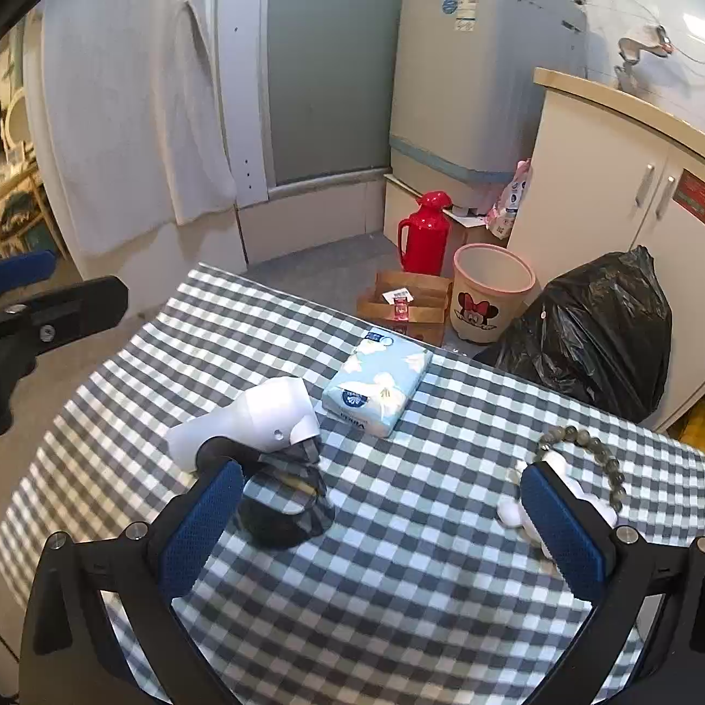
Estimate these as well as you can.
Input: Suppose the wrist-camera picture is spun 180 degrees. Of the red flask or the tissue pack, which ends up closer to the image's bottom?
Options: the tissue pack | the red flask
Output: the red flask
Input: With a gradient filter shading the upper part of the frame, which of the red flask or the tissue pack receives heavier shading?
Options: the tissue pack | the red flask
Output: the red flask
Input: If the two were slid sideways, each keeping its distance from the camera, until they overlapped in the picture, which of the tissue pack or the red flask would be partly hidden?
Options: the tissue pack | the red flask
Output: the red flask
